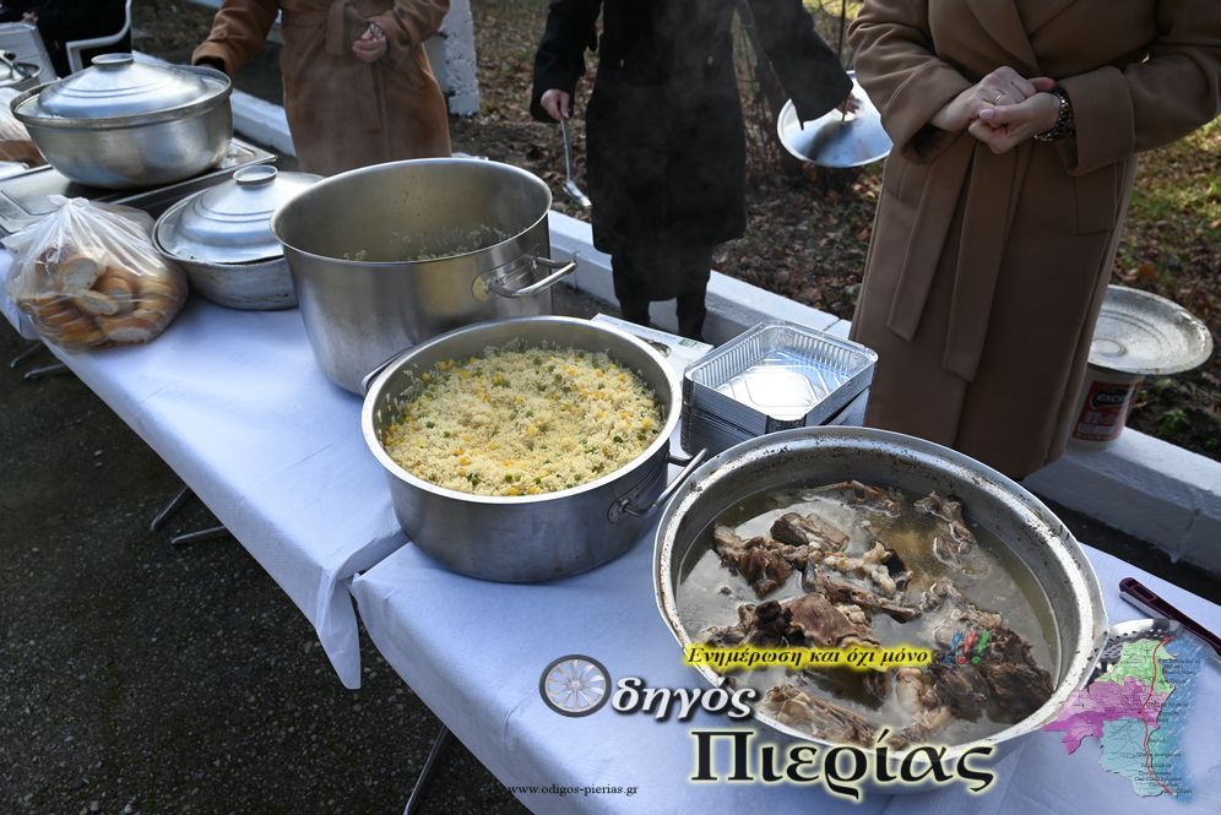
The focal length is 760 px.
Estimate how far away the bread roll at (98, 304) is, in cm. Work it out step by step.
Opposite edges: (75, 297), (119, 312)
True size ≈ 14.1 cm
Size in the image = √((119 − 75)² + (312 − 297)²) = 46 px
Distance = focal length × true size / size in the image = 760 × 14.1 / 46 = 233.0 cm
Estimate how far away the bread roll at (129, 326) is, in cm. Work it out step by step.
Opposite edges: (103, 333), (170, 319)
True size ≈ 21.3 cm
Size in the image = √((170 − 103)² + (333 − 319)²) = 68 px
Distance = focal length × true size / size in the image = 760 × 21.3 / 68 = 238.1 cm
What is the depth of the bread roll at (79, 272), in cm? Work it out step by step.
Opposite edges: (56, 271), (103, 271)
True size ≈ 14.2 cm
Size in the image = 103 − 56 = 47 px
Distance = focal length × true size / size in the image = 760 × 14.2 / 47 = 229.6 cm
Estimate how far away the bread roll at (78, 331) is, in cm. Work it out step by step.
Opposite edges: (44, 332), (104, 342)
True size ≈ 19.1 cm
Size in the image = √((104 − 44)² + (342 − 332)²) = 61 px
Distance = focal length × true size / size in the image = 760 × 19.1 / 61 = 238.0 cm
